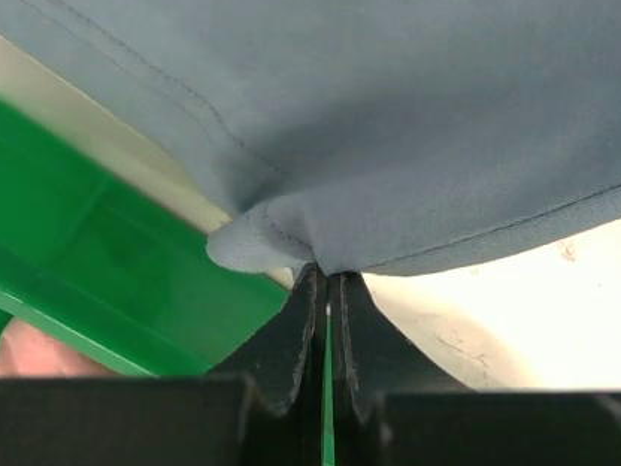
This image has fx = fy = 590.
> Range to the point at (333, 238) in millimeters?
Close to 148mm.
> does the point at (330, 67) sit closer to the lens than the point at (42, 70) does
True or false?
True.
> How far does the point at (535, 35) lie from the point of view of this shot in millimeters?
Roughly 133mm.
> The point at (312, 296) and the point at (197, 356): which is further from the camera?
The point at (197, 356) is further.
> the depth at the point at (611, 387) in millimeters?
It's 233mm away.
